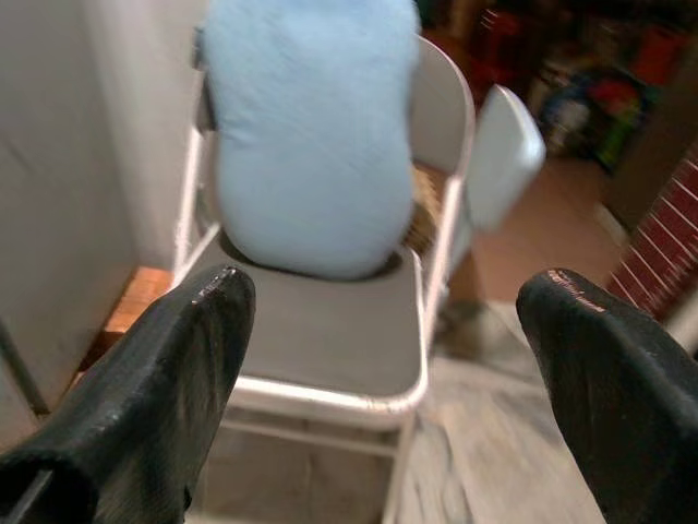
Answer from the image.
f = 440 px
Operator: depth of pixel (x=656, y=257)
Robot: Its depth is about 102.3 centimeters.
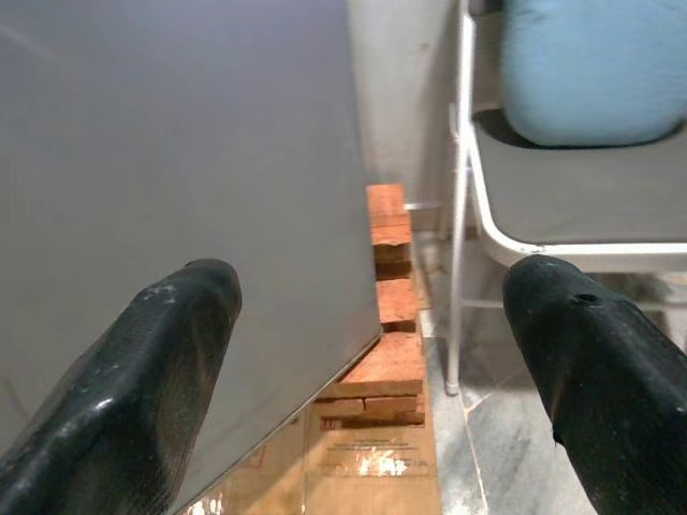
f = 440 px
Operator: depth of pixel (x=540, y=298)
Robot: Its depth is about 8.0 centimeters.
